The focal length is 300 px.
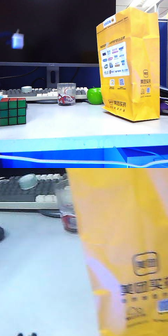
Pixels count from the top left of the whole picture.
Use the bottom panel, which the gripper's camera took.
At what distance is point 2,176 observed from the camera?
88.1 cm

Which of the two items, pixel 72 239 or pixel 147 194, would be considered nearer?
pixel 147 194

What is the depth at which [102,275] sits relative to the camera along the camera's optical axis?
0.250 meters

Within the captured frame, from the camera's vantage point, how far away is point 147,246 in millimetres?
234

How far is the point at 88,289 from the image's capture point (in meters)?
0.426

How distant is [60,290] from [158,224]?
237 millimetres

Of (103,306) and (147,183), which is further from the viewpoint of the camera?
(103,306)

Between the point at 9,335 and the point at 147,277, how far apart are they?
20.3 centimetres

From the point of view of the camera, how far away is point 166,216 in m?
0.221

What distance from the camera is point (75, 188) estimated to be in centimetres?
21.6

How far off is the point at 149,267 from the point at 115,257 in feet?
0.087

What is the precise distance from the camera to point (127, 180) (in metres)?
0.210

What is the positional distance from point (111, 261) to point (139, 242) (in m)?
0.026

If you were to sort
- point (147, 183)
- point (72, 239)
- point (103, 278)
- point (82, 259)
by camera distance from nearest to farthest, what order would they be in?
point (147, 183)
point (103, 278)
point (82, 259)
point (72, 239)

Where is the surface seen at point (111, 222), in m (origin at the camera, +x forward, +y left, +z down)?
(0.227, -0.021, -0.022)

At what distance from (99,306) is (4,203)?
52.0 cm

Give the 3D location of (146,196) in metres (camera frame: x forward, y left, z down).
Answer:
(0.215, -0.044, -0.039)

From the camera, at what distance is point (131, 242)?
9.20 inches

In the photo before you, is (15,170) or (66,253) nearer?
(66,253)

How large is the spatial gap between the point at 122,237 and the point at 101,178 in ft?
0.159

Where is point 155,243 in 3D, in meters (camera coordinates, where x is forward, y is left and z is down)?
(0.233, -0.053, -0.006)

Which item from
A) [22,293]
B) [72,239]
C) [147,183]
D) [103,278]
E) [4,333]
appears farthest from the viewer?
[72,239]

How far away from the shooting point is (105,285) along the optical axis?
25.4cm
